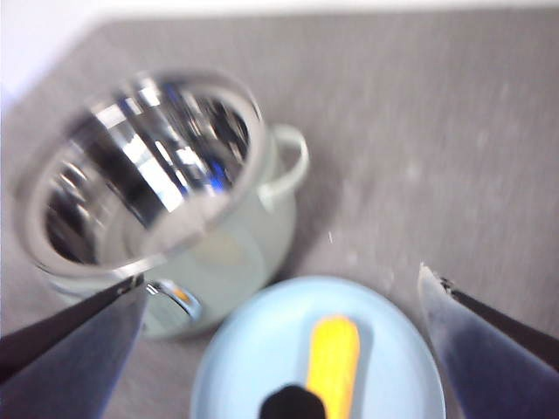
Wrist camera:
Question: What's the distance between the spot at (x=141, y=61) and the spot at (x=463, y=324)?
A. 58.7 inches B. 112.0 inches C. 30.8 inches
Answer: C.

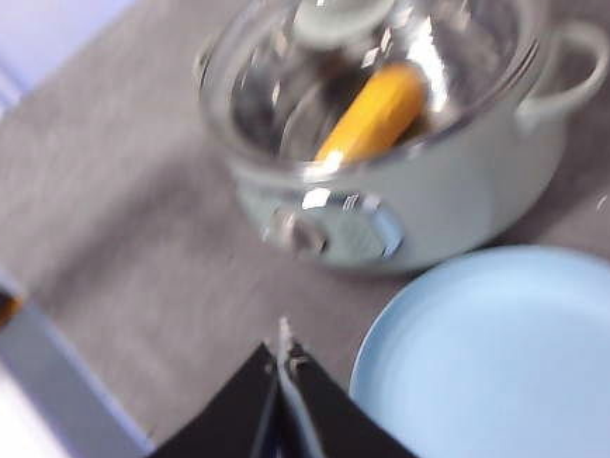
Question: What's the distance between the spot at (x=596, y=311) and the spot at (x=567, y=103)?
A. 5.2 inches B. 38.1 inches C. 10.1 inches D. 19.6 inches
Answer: A.

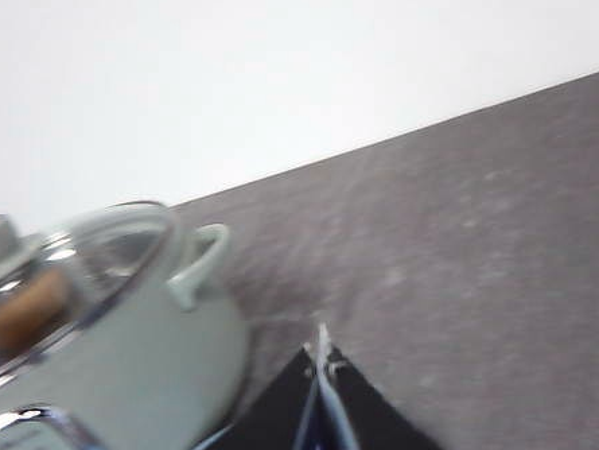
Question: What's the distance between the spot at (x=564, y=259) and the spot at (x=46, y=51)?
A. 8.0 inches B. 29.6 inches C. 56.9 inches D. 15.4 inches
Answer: B.

